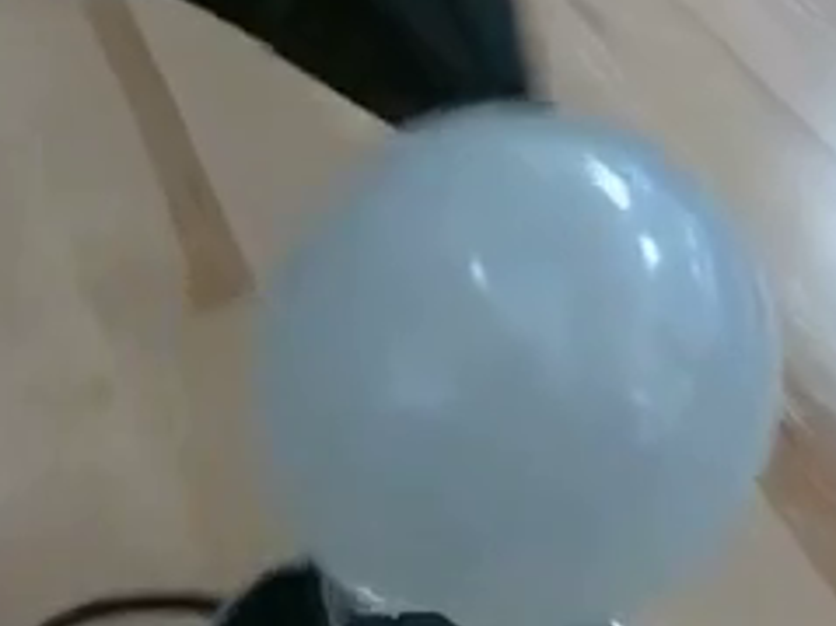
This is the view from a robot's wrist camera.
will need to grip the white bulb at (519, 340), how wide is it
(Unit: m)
0.056 meters.
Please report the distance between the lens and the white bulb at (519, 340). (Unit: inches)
4.6 inches.
